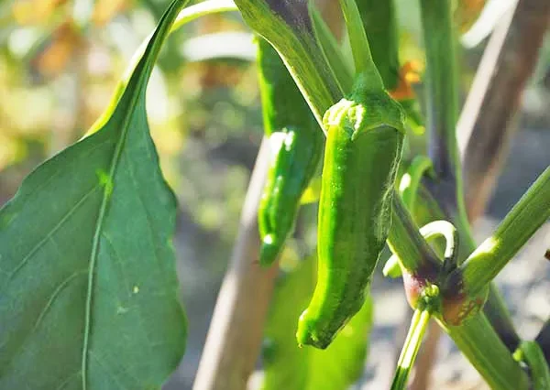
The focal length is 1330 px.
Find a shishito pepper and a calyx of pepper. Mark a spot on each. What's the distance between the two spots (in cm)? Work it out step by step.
Shishito pepper: at (354, 206), depth ~ 34.4 cm
Calyx of pepper: at (366, 108), depth ~ 33.5 cm
Difference in the image plane ~ 2.5 cm
Depth difference = 34.4 - 33.5 = 0.9 cm
Straight-line distance = sqrt(difference in the image plane**2 + depth difference**2) = sqrt(2.5**2 + 0.9**2) = 2.7 cm
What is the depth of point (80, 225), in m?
0.442
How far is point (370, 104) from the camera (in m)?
0.337
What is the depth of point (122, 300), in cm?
43.9
